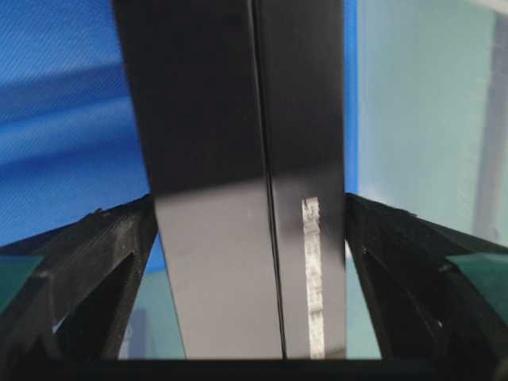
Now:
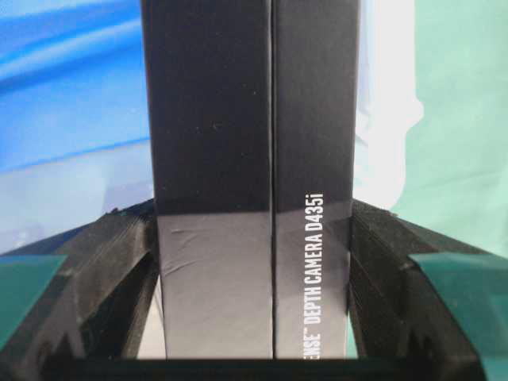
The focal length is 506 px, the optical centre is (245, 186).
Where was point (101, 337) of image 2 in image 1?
on the gripper
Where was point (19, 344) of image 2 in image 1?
on the gripper
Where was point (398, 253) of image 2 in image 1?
on the gripper
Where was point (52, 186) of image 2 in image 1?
out of view
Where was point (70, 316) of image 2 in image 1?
on the gripper
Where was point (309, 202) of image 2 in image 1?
moved
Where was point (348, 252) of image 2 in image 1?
moved
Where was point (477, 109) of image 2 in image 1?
out of view
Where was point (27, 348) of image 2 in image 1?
on the gripper
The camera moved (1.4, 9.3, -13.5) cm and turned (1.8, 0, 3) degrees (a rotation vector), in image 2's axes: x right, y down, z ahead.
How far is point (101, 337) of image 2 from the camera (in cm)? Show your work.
Match in image 1: it moves with the camera, so can't triangulate
Depth ~ 12.8 cm
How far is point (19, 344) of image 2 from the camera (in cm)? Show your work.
Match in image 1: it moves with the camera, so can't triangulate
Depth ~ 9.2 cm
